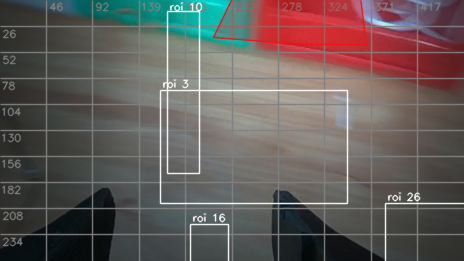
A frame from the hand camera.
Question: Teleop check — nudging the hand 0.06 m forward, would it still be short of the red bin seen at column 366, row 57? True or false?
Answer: true

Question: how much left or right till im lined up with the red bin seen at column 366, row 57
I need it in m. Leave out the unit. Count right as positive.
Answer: 0.093

